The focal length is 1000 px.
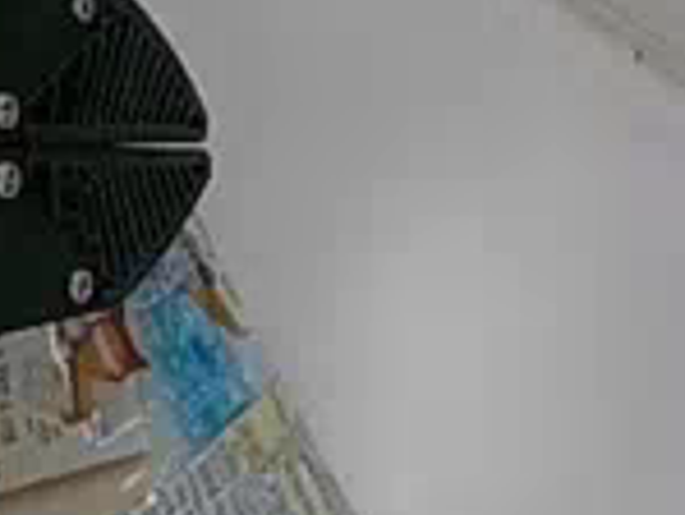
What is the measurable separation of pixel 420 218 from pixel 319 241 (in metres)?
0.050

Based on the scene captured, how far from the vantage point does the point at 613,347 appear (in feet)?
1.339

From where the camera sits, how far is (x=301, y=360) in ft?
1.045

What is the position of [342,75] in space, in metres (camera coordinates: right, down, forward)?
(0.001, -0.069, 0.381)

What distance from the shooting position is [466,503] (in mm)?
331

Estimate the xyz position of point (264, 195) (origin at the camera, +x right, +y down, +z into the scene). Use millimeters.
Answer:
(-24, -21, 335)

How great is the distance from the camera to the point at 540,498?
0.350 metres

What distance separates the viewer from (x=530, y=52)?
1.502 ft

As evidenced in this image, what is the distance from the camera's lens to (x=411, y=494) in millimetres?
321

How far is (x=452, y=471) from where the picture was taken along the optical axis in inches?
13.10

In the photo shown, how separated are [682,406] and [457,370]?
0.409 feet

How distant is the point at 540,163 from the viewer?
42.9cm

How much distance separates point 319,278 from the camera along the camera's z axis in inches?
13.21

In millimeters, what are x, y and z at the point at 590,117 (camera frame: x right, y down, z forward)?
(119, -67, 467)

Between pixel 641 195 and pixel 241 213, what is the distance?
0.729ft

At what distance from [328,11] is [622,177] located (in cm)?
16.8

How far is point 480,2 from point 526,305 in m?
0.151
